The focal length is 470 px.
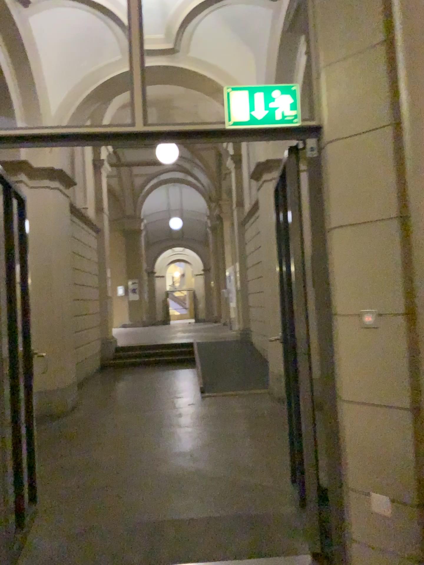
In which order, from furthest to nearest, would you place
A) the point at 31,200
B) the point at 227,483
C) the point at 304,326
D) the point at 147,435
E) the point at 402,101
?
the point at 147,435 > the point at 31,200 > the point at 227,483 > the point at 304,326 > the point at 402,101

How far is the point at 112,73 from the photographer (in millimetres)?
2326

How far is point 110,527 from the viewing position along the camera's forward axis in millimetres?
2779

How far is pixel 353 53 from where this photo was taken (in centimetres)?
213

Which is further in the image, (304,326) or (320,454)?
(304,326)

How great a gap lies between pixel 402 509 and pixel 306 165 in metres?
1.64

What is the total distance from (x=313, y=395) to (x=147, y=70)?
1.83 meters

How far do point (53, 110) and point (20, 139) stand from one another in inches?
8.8

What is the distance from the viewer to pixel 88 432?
4688mm

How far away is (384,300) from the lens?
2.02 meters

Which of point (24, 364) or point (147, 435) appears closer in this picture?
point (24, 364)

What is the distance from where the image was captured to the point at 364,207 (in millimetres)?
2092

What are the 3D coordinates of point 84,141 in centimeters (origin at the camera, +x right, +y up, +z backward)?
(-62, 66, -230)

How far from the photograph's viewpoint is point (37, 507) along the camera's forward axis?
3.03 metres

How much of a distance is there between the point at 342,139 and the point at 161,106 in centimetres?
89

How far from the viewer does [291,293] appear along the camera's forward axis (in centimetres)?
277

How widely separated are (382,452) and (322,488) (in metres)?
0.47

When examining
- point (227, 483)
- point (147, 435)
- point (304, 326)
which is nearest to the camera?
point (304, 326)

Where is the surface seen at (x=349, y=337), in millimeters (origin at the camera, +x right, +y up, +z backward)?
(632, -281, -2162)

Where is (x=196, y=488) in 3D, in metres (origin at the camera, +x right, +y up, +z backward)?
(-0.10, -1.47, -3.28)

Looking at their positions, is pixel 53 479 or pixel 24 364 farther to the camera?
pixel 53 479

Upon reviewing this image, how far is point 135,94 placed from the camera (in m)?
2.32

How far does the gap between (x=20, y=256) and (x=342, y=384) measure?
81.6 inches
